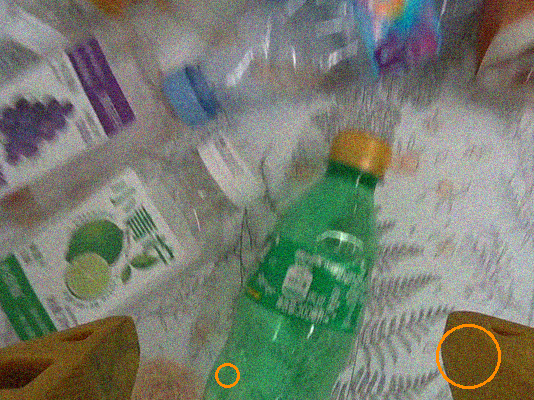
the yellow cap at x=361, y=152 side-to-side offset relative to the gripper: right 1.3 inches
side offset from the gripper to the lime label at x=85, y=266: left 3.9 inches
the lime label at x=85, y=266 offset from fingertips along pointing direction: 3.4 inches
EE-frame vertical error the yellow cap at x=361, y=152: up 0.3 inches
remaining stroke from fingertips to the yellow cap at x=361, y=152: 4.1 inches
